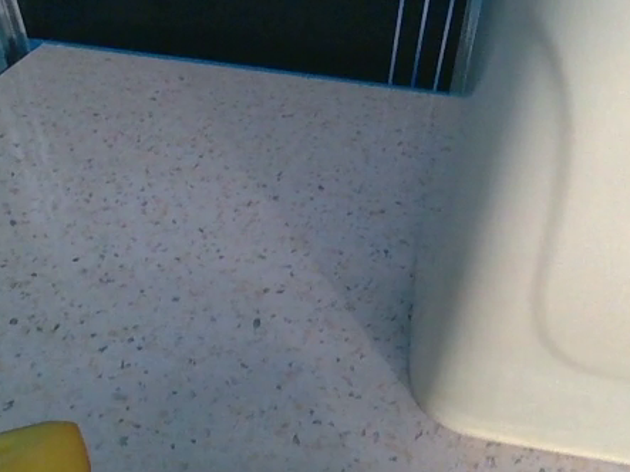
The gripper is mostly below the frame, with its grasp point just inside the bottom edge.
in gripper-cam coordinates, is the cream knife block near (566, 199) an up move or a down move? Format: JSON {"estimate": "up"}
How far must I translate sideways so my jaws align with the cream knife block near (566, 199) in cm? Format: JSON Positive means right. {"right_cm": 4.8}
